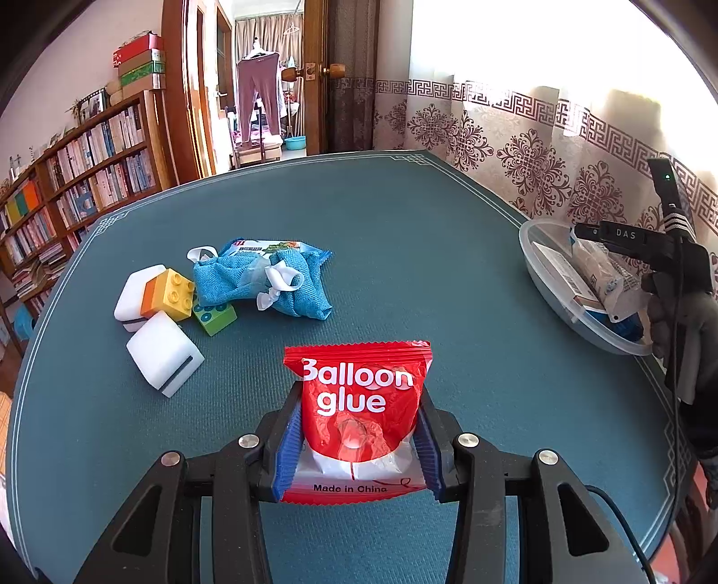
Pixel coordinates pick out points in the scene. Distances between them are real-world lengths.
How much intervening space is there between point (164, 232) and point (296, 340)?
0.951ft

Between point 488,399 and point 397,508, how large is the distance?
0.313 ft

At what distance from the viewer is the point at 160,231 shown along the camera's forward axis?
1.017 ft

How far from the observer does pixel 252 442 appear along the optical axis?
76mm

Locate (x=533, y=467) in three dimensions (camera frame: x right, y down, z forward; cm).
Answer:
(5.3, 4.7, 6.3)

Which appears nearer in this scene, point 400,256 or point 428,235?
point 400,256

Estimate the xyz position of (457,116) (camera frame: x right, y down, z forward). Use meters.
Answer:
(0.224, -0.460, 0.488)

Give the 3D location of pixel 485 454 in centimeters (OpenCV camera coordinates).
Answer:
(3.7, 4.2, 6.9)

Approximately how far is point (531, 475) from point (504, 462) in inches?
0.43

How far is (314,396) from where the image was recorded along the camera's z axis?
10.0 cm

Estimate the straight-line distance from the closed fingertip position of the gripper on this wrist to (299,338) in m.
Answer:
0.087

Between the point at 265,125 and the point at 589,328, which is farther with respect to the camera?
the point at 265,125

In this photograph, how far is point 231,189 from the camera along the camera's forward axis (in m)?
0.389

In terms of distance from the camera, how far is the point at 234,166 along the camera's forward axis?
2.740 m

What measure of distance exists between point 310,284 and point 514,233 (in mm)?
303

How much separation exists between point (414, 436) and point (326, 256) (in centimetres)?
19.8

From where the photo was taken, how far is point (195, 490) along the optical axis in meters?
0.060

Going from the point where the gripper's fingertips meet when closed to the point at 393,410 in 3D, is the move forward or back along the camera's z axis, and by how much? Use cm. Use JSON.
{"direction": "back", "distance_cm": 3.1}

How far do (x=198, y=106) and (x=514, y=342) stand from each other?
1768 mm

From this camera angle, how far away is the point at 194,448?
139mm

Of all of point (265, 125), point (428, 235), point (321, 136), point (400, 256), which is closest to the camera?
point (400, 256)

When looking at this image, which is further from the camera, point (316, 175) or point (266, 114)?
point (266, 114)

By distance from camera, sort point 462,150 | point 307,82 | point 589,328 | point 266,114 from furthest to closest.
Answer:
point 266,114 → point 307,82 → point 462,150 → point 589,328

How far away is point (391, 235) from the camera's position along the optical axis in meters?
0.300

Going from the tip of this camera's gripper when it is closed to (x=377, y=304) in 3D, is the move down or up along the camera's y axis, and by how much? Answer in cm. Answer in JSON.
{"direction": "up", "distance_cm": 4.4}

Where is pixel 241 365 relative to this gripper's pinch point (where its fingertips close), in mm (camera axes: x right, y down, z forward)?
(-86, 1, 54)

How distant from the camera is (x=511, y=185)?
1.563 ft
